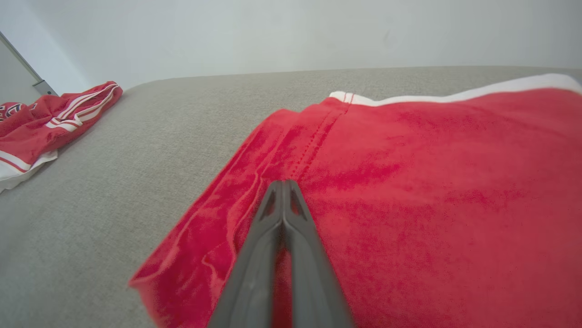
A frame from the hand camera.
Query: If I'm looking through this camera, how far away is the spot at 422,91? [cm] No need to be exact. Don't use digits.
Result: twenty-one centimetres
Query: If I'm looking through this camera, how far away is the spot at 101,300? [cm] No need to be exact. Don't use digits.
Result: thirteen centimetres
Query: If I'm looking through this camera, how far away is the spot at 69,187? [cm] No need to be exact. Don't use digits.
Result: twenty-three centimetres
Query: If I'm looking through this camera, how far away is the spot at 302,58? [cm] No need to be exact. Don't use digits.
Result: forty-eight centimetres
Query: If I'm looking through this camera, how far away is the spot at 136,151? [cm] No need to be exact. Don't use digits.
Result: twenty-three centimetres
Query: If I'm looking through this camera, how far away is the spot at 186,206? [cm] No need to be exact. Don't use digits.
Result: sixteen centimetres
